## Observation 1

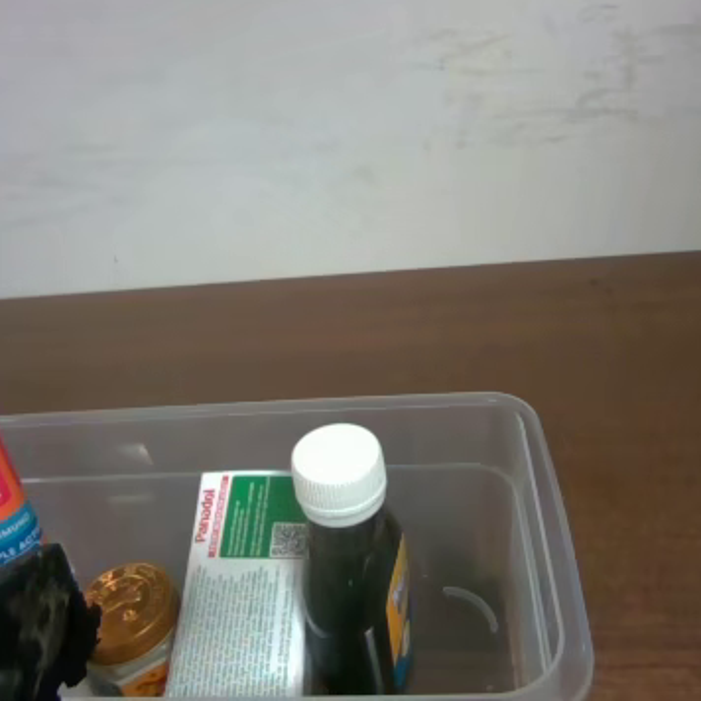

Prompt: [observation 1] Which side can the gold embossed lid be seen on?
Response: left

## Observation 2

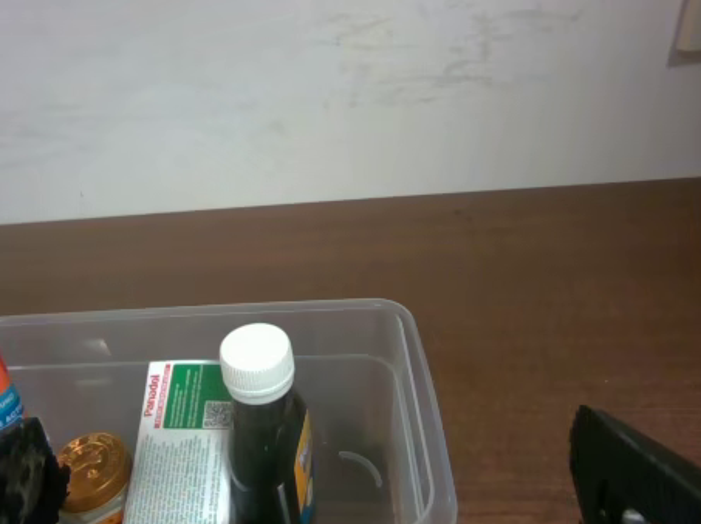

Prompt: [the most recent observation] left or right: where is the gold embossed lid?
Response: left

